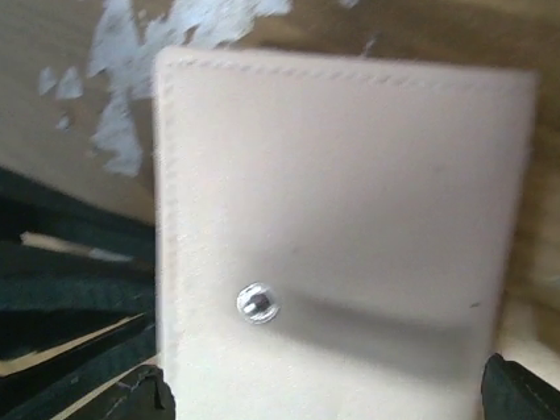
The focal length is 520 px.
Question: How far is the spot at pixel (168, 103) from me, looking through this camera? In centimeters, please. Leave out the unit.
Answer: 13.6

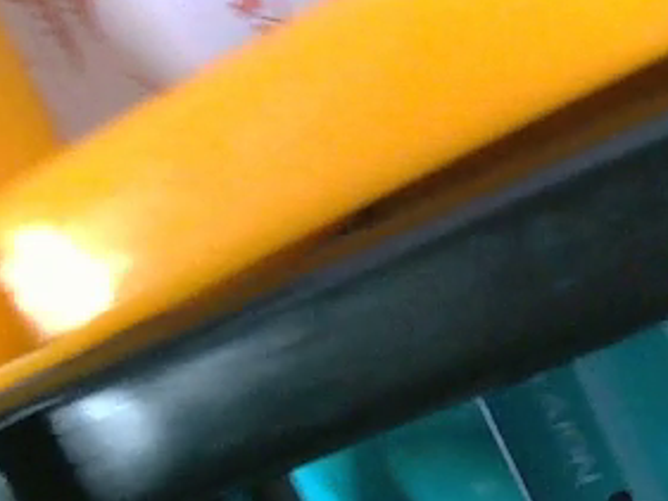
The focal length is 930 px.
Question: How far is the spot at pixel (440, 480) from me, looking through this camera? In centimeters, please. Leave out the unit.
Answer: 11.9

